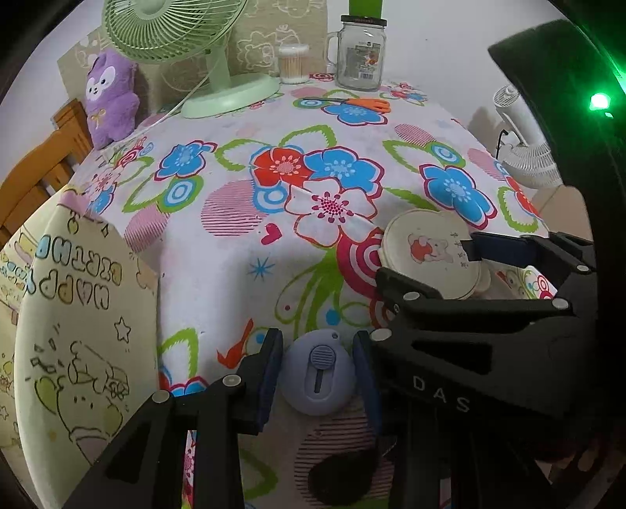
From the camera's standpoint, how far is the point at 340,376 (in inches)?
4.22

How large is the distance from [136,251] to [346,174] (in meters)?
0.186

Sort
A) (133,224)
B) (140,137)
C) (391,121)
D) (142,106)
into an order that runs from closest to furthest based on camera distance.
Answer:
(133,224)
(391,121)
(140,137)
(142,106)

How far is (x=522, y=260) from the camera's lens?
108 millimetres

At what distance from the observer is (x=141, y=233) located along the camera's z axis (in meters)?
0.166

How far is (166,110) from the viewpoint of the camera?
32.0cm

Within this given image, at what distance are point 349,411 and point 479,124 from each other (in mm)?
814

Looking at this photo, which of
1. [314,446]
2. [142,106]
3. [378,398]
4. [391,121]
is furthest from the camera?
[142,106]

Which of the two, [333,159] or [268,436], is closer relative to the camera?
[268,436]

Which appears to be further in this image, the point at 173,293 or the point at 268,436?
the point at 173,293

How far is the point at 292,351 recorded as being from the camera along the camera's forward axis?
0.377 feet

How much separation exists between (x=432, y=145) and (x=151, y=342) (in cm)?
31.6

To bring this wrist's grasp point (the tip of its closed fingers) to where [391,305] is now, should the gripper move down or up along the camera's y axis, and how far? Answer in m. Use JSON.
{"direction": "up", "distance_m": 0.019}

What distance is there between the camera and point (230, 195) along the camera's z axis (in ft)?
0.592

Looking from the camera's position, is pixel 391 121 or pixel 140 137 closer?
pixel 391 121

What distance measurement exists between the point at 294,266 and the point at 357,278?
3.9 centimetres

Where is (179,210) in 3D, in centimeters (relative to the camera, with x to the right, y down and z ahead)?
(-11.5, -5.4, 17.6)

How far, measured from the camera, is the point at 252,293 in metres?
0.140

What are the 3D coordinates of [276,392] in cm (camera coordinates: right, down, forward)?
(-2.0, 6.2, 11.3)

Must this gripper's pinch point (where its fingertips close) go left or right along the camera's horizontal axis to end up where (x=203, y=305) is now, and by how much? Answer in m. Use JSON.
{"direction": "left", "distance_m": 0.068}

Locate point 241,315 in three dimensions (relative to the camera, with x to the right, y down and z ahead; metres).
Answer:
(-0.043, 0.024, 0.133)

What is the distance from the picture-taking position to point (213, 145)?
0.736ft

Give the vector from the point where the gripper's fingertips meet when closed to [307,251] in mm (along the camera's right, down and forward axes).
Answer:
(-5, -49, 23)

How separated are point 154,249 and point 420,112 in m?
0.372

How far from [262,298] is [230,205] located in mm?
85

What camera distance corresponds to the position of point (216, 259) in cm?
15.1

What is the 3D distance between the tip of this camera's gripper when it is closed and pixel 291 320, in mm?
16
